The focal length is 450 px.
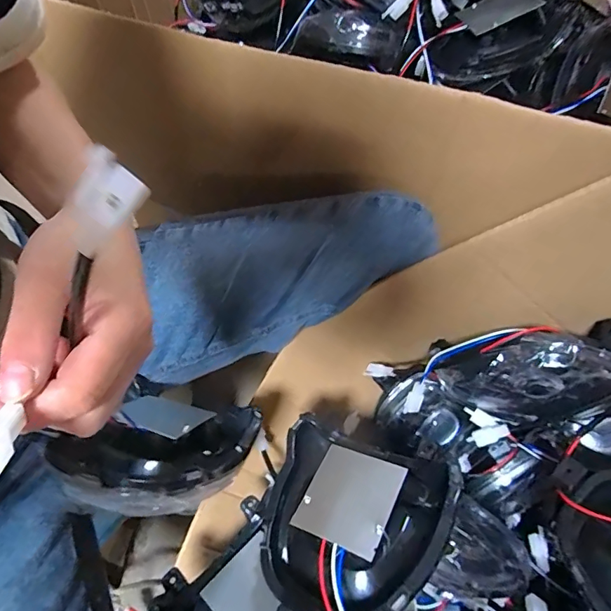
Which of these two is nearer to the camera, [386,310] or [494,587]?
[494,587]

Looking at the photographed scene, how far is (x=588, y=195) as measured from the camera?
28.1 centimetres

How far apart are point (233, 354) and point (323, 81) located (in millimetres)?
250

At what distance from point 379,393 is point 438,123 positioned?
0.28 meters

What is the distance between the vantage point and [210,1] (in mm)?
529

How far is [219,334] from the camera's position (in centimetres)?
39.7

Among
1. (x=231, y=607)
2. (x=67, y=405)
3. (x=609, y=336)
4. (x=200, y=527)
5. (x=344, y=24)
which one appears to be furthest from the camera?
(x=344, y=24)

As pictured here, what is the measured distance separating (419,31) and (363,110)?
0.19m

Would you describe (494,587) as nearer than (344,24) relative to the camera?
Yes

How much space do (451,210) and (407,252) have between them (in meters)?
0.06

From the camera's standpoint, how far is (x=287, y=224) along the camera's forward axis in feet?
1.28

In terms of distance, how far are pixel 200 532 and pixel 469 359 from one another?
29.0 cm

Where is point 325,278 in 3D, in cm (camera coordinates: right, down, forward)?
(1.7, -2.4, 39.9)

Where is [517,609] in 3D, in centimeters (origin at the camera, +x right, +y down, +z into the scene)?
(16.5, 23.7, 37.3)

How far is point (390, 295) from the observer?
0.41 metres

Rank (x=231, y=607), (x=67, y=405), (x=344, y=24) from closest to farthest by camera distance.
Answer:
(x=67, y=405) → (x=231, y=607) → (x=344, y=24)

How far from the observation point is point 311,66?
1.166ft

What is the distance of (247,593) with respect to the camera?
1.097ft

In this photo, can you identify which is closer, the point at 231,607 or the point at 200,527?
the point at 231,607

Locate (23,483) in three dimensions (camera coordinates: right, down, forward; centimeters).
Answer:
(-20.7, 13.0, 32.3)

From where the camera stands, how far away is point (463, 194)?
39.9cm

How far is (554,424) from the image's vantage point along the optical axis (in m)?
0.40

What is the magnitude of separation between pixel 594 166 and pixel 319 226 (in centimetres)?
20.6
